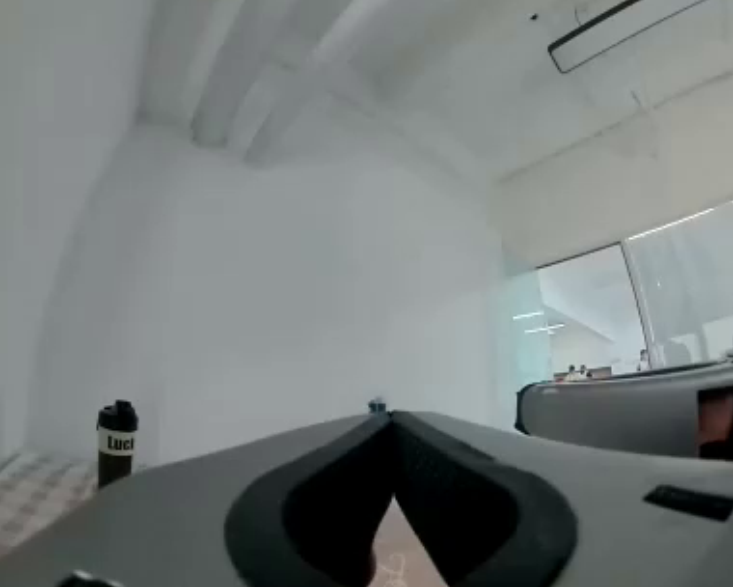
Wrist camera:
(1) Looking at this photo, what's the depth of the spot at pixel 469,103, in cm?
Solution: The spot at pixel 469,103 sits about 199.4 centimeters away.
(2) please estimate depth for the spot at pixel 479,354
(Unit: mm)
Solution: It's 1781 millimeters away.
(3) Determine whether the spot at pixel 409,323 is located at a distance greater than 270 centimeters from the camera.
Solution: no
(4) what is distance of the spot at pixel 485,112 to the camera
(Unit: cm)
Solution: 205.7 centimeters or so.
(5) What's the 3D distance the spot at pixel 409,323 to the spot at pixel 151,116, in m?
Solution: 1.447 meters
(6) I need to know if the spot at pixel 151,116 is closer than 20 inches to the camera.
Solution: no
